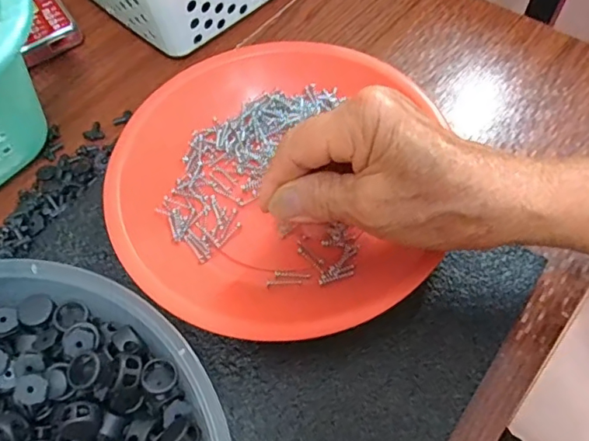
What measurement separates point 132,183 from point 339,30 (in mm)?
204

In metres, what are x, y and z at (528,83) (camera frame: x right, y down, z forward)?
(0.166, -0.098, 0.361)

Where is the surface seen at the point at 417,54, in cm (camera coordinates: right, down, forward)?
(9.0, -12.2, 37.2)

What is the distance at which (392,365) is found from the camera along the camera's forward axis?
25.5cm

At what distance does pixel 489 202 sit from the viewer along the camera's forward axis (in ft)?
0.669

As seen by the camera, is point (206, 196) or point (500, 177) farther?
point (206, 196)

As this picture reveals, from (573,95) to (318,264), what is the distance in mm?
228

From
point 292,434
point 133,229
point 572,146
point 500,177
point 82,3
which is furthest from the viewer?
point 82,3

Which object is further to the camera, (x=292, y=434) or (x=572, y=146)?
(x=572, y=146)

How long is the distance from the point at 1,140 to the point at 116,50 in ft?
0.451

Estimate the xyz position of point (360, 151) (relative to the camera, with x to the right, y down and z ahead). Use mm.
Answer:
(28, -29, 213)

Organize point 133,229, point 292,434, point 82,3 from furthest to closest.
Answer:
point 82,3 → point 133,229 → point 292,434

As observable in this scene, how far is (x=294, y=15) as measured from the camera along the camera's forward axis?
40.3 centimetres

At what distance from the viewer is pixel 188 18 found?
35.4 cm

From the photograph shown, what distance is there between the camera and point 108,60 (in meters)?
0.398

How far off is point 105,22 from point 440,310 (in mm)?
344

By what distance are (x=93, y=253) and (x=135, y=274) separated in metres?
0.053

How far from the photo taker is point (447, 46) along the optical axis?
37.1 cm

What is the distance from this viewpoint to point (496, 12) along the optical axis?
0.385 m

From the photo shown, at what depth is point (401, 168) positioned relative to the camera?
0.206m

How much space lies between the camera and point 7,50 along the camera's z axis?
0.842 ft

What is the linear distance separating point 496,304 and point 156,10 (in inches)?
11.01

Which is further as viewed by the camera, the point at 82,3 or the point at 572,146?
the point at 82,3
